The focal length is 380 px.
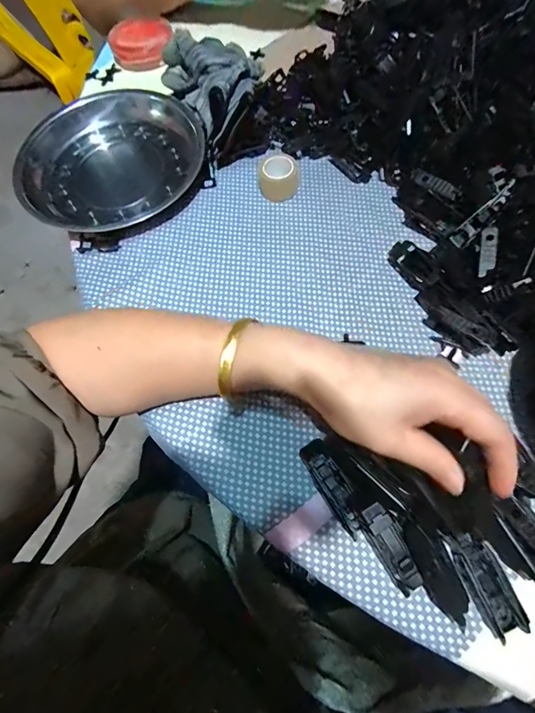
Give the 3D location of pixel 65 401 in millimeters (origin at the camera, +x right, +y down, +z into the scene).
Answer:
(-128, 28, 238)

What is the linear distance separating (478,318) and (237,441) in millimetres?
217

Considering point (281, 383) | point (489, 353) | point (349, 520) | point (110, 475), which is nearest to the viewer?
point (281, 383)

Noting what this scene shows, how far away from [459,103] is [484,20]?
3.47 inches

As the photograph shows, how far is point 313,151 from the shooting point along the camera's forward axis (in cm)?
38.8

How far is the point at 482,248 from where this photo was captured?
29.7 cm

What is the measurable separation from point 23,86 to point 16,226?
86.0cm

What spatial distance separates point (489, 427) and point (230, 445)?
0.557 feet

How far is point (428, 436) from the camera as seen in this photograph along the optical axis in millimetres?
209

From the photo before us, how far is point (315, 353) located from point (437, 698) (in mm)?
436

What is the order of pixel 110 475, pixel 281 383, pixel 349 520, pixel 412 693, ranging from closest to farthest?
pixel 281 383
pixel 349 520
pixel 412 693
pixel 110 475

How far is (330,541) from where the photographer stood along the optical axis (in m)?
0.254

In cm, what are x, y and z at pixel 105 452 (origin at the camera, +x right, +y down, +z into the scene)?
(-46.5, 27.7, 108.0)

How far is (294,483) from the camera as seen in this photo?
0.885ft

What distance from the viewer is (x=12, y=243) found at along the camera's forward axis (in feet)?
5.154

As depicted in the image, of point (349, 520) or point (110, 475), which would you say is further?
point (110, 475)

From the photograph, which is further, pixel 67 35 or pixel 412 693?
pixel 67 35

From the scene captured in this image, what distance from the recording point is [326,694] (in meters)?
0.403

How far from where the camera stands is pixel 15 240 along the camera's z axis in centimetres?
157.4

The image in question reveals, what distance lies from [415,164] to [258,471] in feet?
1.015

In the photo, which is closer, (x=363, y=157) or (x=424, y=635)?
(x=424, y=635)

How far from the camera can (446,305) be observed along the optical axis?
31.0 cm

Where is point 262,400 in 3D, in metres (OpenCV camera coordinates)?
(-0.004, 0.034, 0.293)
